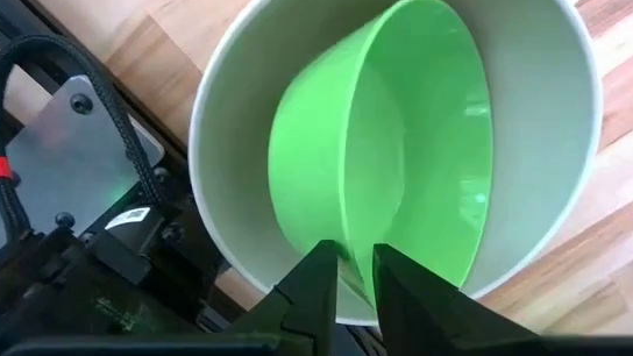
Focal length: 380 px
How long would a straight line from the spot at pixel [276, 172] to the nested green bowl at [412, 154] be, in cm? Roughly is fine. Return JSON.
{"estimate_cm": 9}
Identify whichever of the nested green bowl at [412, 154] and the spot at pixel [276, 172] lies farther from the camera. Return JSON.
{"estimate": "nested green bowl at [412, 154]"}
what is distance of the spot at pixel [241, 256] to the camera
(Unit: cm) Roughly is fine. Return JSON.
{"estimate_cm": 16}
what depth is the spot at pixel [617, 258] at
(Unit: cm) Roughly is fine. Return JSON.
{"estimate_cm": 25}
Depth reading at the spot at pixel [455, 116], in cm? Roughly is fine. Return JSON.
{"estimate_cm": 18}
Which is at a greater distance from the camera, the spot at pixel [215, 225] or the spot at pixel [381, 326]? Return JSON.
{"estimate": "spot at pixel [215, 225]"}
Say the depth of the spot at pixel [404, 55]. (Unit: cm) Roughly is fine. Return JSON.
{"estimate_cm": 16}
